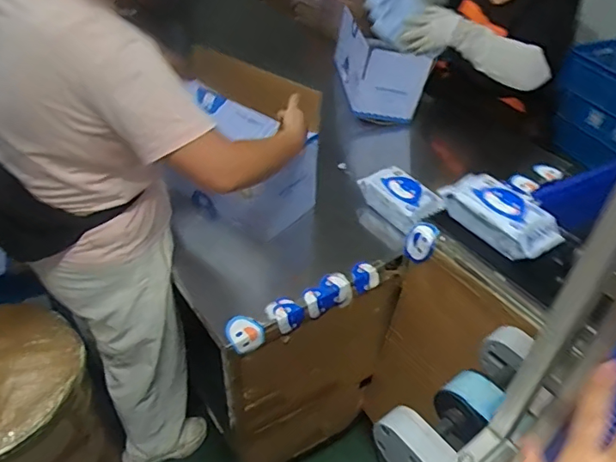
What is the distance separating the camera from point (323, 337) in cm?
110.7

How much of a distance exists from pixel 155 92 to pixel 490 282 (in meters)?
0.658

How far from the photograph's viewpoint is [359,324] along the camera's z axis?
1.152 meters

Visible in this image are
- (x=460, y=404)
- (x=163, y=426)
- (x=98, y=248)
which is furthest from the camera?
(x=163, y=426)

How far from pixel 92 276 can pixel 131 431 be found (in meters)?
0.545

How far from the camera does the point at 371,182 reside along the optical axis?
1.242m

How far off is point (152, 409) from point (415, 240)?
0.748 m

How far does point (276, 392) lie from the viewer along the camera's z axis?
3.701 feet

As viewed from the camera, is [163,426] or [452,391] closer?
[452,391]

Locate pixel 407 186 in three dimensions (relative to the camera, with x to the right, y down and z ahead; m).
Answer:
(0.226, -0.101, 1.186)

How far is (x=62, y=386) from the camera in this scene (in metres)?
1.016

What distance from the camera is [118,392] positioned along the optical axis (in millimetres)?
1211

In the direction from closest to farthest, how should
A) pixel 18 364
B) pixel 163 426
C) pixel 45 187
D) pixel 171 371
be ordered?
pixel 45 187
pixel 18 364
pixel 171 371
pixel 163 426

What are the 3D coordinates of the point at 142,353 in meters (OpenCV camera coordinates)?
(-0.364, 0.269, 1.119)

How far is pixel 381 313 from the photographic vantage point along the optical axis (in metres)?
1.168

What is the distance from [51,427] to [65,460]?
0.658ft

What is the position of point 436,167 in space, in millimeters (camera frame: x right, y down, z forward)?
(435, -218, 1780)

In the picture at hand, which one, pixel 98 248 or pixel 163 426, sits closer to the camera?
pixel 98 248

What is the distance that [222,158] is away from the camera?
79.8 centimetres

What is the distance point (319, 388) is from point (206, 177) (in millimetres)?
664

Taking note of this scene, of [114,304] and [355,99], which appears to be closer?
[114,304]

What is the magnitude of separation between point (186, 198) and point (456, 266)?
23.94 inches

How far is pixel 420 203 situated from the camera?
1.163m
